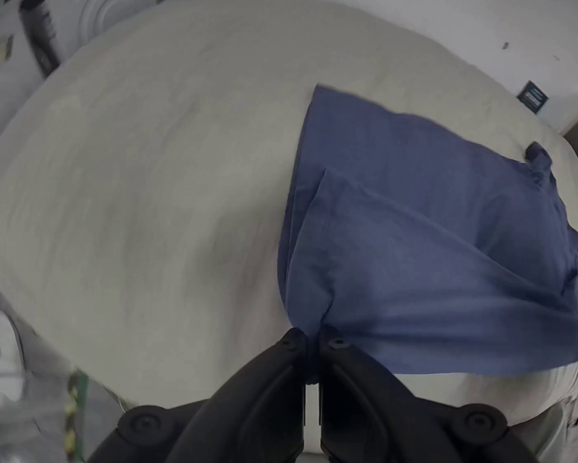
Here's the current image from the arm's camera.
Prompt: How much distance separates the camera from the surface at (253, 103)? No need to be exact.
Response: about 0.26 m

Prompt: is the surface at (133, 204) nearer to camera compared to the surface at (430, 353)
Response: no

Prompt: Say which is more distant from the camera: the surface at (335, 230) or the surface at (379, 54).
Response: the surface at (379, 54)

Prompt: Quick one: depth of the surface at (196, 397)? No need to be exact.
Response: about 0.14 m

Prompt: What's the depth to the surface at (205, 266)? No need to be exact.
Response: about 0.18 m

